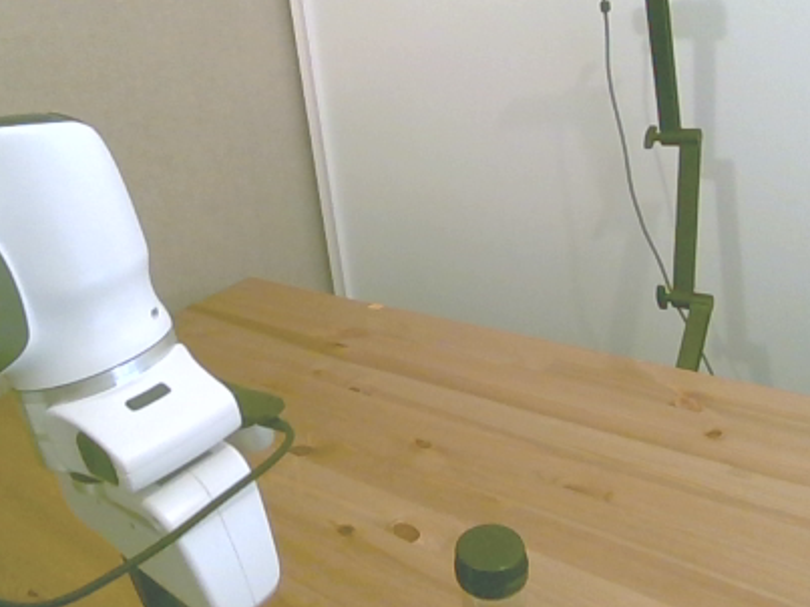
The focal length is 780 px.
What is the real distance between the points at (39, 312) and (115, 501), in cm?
12.5
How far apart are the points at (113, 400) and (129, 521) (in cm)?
8.1
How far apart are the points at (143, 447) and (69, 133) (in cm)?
15.4
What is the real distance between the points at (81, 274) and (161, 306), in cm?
5.7
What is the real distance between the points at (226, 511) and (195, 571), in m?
0.03
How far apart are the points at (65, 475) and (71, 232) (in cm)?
20.2
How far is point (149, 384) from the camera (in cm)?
39.2
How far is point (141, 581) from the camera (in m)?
0.47
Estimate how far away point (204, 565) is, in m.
0.35
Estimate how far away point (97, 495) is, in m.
0.45
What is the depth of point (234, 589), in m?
0.36
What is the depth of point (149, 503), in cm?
35.7
